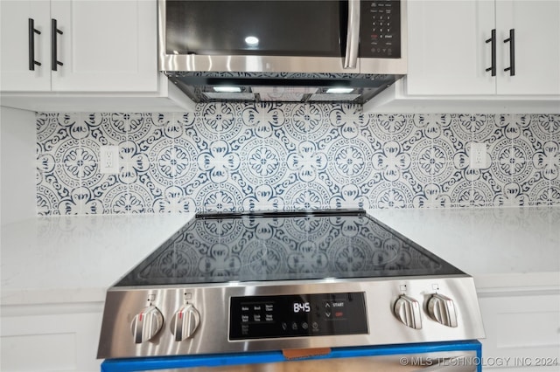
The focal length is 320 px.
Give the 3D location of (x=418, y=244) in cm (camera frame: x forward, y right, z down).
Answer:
(90, 39, 16)

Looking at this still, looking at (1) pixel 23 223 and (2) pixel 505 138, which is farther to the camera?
(2) pixel 505 138

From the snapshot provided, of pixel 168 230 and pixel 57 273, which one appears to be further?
pixel 168 230

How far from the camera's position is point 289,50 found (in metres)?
1.00

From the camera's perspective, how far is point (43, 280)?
68 cm

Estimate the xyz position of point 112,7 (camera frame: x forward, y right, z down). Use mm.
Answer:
(991, -521, -557)

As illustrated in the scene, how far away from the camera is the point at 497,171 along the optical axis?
1.44 metres

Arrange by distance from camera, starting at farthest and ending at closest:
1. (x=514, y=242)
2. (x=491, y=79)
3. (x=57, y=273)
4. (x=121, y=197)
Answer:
(x=121, y=197) → (x=491, y=79) → (x=514, y=242) → (x=57, y=273)

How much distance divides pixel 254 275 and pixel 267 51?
2.27 ft

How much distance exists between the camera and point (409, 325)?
2.02ft

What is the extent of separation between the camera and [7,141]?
1162 mm

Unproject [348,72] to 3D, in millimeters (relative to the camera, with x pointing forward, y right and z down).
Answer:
(1012, 218, -363)

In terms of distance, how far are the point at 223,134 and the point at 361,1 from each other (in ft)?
2.35

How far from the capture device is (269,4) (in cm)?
98

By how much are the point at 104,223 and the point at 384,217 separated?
3.56 feet

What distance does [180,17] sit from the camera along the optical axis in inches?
38.3

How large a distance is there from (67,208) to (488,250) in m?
1.52

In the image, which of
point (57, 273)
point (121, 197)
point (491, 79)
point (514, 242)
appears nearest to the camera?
point (57, 273)

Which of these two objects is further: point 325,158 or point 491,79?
point 325,158

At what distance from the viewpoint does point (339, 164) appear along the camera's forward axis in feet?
4.60

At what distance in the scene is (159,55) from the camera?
3.25 ft

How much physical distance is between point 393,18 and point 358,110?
1.38 ft

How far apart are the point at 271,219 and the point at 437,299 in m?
0.73
